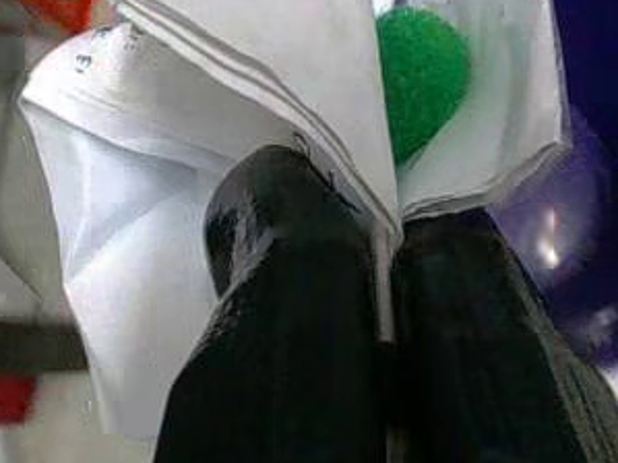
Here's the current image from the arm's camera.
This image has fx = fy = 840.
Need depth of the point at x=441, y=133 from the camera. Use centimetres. 9.8 centimetres.
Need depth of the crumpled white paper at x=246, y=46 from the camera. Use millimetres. 87 millimetres.
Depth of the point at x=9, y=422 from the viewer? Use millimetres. 682 millimetres.
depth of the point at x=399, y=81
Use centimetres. 10.0 centimetres.
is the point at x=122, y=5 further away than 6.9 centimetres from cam Yes.
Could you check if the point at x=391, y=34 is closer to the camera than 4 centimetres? No.
